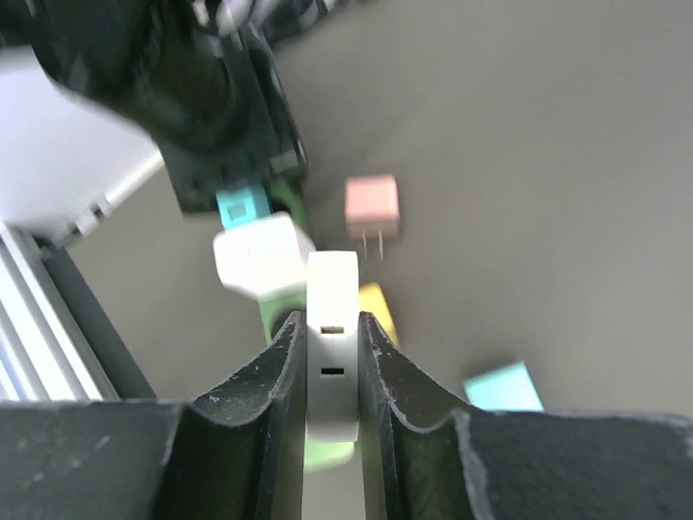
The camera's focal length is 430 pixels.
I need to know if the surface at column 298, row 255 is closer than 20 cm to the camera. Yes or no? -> no
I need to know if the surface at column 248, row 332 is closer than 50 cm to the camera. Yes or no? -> yes
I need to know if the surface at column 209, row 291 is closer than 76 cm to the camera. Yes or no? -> yes
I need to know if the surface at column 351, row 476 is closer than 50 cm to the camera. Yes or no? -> yes
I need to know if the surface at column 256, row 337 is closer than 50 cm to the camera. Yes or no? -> yes
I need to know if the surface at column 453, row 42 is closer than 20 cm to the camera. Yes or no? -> no
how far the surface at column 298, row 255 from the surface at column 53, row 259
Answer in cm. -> 30.4 cm
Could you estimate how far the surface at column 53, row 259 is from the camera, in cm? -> 42.2 cm
